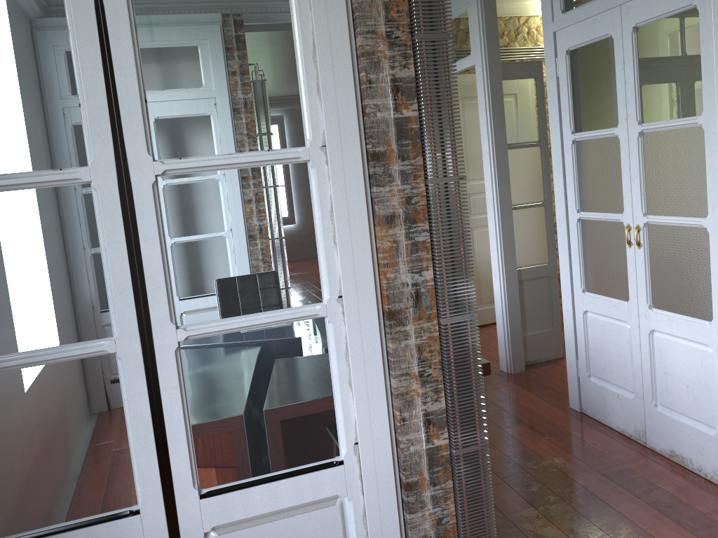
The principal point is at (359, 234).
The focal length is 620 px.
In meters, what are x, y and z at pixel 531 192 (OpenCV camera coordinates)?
(1.24, -0.30, 4.47)

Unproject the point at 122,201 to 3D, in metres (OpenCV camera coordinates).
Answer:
(-0.59, -0.08, 1.54)

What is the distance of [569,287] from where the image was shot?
357 centimetres

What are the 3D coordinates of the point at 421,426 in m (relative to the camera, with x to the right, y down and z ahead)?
(0.18, 0.56, 1.80)

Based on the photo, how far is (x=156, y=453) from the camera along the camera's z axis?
1.61 meters

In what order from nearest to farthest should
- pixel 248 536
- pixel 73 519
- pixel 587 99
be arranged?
pixel 73 519, pixel 248 536, pixel 587 99

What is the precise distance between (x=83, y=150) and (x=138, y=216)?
0.21 meters

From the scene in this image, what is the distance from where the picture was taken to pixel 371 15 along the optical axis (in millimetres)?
1671

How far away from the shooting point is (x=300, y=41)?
1645mm

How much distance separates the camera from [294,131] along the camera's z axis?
1669 millimetres

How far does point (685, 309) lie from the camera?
2801mm

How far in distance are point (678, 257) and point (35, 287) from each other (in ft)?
8.45

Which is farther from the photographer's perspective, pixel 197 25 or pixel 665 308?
pixel 665 308

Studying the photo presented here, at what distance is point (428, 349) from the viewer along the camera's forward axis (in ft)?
5.86

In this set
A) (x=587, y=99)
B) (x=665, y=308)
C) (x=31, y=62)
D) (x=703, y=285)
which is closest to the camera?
(x=31, y=62)

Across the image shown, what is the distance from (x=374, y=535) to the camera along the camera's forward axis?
1.79 metres

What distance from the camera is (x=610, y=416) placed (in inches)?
133

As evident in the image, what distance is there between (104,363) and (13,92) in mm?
690

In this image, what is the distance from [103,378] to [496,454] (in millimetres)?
2288

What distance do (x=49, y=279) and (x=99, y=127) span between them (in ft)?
1.28

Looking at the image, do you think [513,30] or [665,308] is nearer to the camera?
[665,308]

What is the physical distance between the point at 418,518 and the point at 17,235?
1334 millimetres

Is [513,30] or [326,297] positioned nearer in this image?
[326,297]
